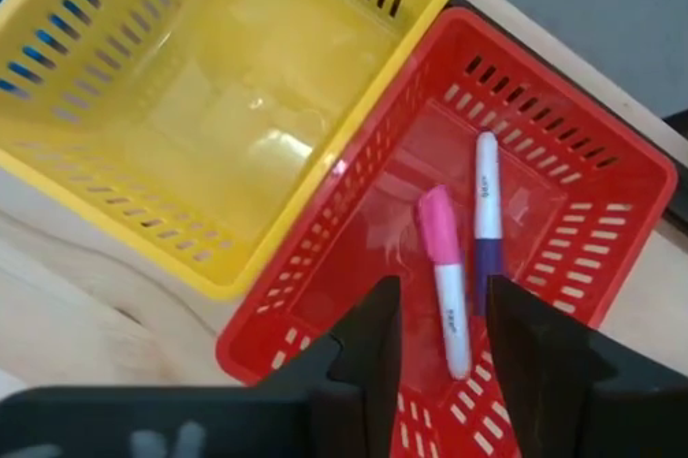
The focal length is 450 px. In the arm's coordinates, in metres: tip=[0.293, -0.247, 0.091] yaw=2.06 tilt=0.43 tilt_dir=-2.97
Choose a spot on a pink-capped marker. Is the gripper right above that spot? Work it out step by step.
Pink-capped marker: at (441, 241)
Going straight down, the gripper lands at: (392, 263)
Offset right in the picture ≈ 0.021 m
Offset up in the picture ≈ 0.010 m
Picture right, in the arm's axes = (cos(yaw), sin(yaw)) = (cos(2.06), sin(2.06)) = (-0.470, 0.883)
Picture up, in the arm's axes = (-sin(yaw), cos(yaw)) = (-0.883, -0.470)
Move = offset right * picture right + offset up * picture up = 0.021 * (-0.470, 0.883) + 0.010 * (-0.883, -0.470) = (-0.019, 0.014) m
New position = tip + move = (0.293, -0.247) + (-0.019, 0.014) = (0.274, -0.233) m
Length of the move = sqrt((-0.019)^2 + 0.014^2) = 0.024 m
Lined up (within 0.02 m)? 0.024 >= 0.02, so no
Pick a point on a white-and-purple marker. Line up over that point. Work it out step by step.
White-and-purple marker: at (488, 212)
Going straight down, the gripper lands at: (392, 263)
Offset right in the picture ≈ 0.043 m
Offset up in the picture ≈ 0.024 m
Picture right, in the arm's axes = (cos(yaw), sin(yaw)) = (cos(2.06), sin(2.06)) = (-0.470, 0.883)
Picture up, in the arm's axes = (-sin(yaw), cos(yaw)) = (-0.883, -0.470)
Move = offset right * picture right + offset up * picture up = 0.043 * (-0.470, 0.883) + 0.024 * (-0.883, -0.470) = (-0.041, 0.027) m
New position = tip + move = (0.293, -0.247) + (-0.041, 0.027) = (0.252, -0.220) m
Length of the move = sqrt((-0.041)^2 + 0.027^2) = 0.049 m
Lined up before moving (within 0.02 m)? 0.049 >= 0.02, so no
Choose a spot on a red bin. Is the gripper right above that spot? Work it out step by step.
Red bin: at (577, 118)
Going straight down, the gripper lands at: (392, 263)
Offset right in the picture ≈ 0.068 m
Offset up in the picture ≈ 0.060 m
Picture right, in the arm's axes = (cos(yaw), sin(yaw)) = (cos(2.06), sin(2.06)) = (-0.470, 0.883)
Picture up, in the arm's axes = (-sin(yaw), cos(yaw)) = (-0.883, -0.470)
Move = offset right * picture right + offset up * picture up = 0.068 * (-0.470, 0.883) + 0.060 * (-0.883, -0.470) = (-0.085, 0.032) m
New position = tip + move = (0.293, -0.247) + (-0.085, 0.032) = (0.208, -0.215) m
Length of the move = sqrt((-0.085)^2 + 0.032^2) = 0.091 m
Lined up (within 0.02 m)? 0.091 >= 0.02, so no
